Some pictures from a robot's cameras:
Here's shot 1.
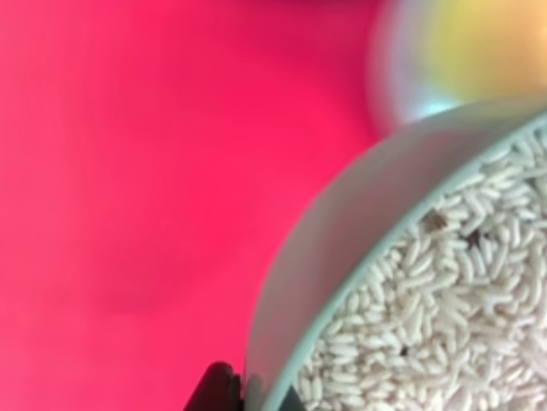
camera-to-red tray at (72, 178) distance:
0.19 m.
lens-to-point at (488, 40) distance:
0.21 m.
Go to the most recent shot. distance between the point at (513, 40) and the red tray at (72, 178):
0.16 m.
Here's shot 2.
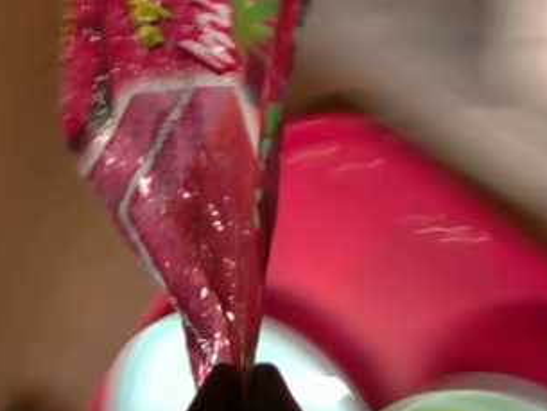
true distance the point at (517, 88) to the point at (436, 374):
0.15 m.
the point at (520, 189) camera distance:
0.27 m.
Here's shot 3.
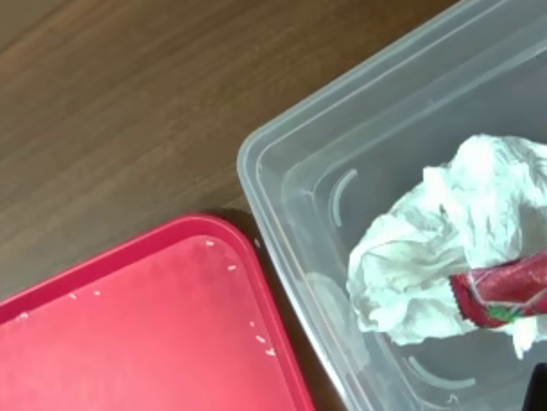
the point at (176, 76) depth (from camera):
0.45 m.
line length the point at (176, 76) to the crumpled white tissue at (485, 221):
0.25 m.
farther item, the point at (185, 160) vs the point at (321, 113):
The point at (185, 160).
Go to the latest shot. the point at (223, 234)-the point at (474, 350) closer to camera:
The point at (474, 350).
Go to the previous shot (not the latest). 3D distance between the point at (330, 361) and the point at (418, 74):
0.16 m.
